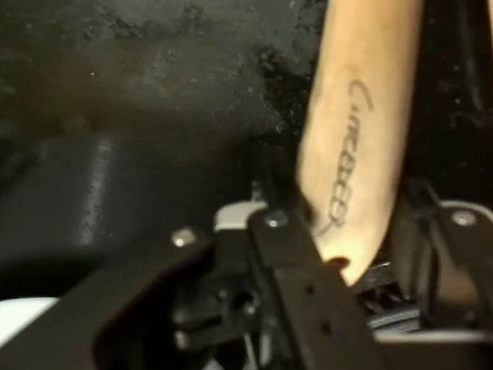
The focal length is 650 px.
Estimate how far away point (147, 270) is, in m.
0.110
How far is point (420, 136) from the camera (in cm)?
30.4
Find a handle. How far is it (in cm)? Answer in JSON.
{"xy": [355, 134], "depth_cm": 14.2}
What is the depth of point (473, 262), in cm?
11.0
